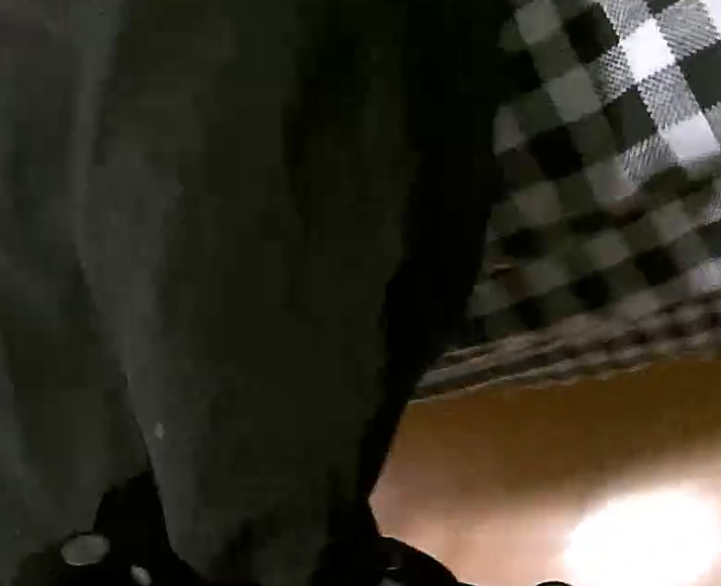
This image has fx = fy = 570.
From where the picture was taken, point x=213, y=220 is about 7.6 cm away.
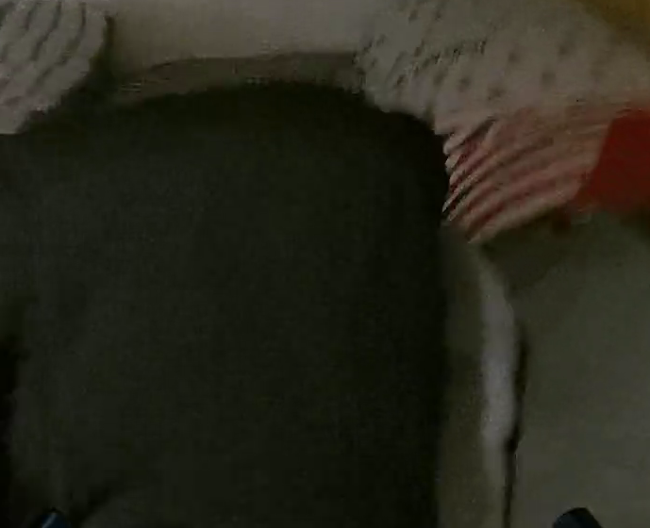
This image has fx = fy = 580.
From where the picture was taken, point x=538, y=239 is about 34.9 cm away.
